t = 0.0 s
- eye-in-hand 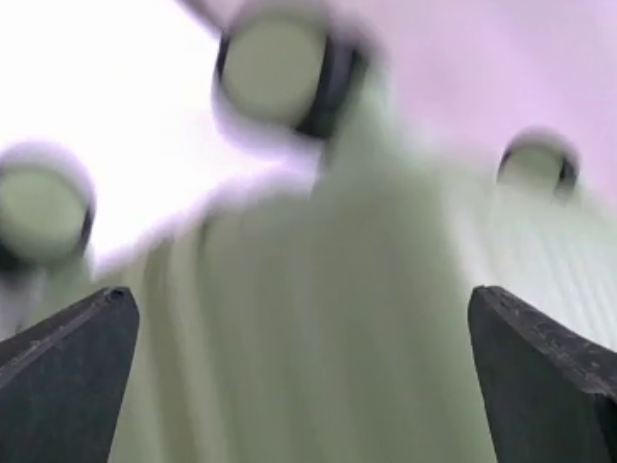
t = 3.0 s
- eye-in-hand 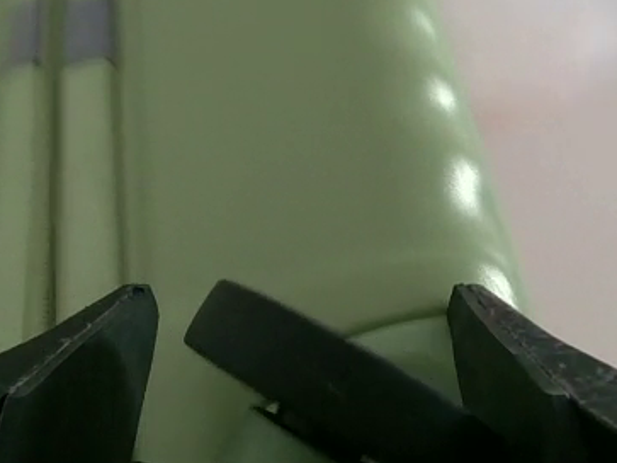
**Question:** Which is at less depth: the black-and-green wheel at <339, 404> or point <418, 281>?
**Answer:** the black-and-green wheel at <339, 404>

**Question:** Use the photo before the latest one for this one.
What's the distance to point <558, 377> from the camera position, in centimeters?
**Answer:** around 9.4 cm

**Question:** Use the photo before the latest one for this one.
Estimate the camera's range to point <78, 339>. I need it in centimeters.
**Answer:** around 11.7 cm

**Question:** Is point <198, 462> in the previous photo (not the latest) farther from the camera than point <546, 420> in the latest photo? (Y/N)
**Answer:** Y

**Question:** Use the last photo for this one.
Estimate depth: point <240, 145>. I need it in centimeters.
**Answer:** around 19.3 cm

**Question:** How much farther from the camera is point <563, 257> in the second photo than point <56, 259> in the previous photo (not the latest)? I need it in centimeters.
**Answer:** 51.2 cm

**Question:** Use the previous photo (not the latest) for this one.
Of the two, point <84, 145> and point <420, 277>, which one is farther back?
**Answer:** point <84, 145>

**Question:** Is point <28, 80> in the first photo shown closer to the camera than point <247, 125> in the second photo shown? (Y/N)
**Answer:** N

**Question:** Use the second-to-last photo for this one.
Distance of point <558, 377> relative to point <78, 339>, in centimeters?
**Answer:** around 7.9 cm

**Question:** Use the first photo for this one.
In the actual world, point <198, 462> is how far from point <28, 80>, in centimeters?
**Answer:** around 25.8 cm

